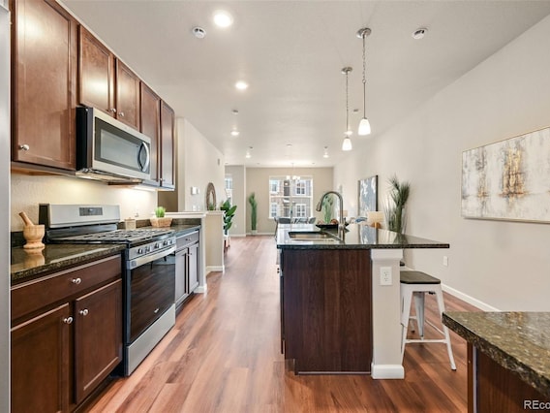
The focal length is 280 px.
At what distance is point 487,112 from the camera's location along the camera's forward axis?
300 cm

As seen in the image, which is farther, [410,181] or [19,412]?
[410,181]

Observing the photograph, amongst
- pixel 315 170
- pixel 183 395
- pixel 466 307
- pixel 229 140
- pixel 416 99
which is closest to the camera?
pixel 183 395

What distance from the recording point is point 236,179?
11.0 m

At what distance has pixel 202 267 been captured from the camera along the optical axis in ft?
12.9

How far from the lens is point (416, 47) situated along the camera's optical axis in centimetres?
267

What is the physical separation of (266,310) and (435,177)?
2.99 m

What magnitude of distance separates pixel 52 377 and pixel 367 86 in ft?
12.9

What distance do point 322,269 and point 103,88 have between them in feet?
7.36

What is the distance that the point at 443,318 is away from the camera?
755 mm

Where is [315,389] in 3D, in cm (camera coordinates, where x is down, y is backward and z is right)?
(119, -181, 26)

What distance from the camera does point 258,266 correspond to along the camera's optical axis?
5.61 metres

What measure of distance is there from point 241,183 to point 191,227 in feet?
24.7

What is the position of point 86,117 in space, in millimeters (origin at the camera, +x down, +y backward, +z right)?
(-627, -1984, -1334)

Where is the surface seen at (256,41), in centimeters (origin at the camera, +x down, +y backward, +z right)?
(-152, -257, -17)

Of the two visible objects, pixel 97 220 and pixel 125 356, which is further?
pixel 97 220

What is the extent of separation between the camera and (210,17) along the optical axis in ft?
7.40

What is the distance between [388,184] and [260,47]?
4135 mm

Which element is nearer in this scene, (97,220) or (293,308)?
(293,308)

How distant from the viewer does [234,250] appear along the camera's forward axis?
764 centimetres

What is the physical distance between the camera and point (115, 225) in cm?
286

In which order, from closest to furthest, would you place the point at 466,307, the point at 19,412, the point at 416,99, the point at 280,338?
the point at 19,412
the point at 280,338
the point at 466,307
the point at 416,99

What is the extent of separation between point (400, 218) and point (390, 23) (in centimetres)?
335
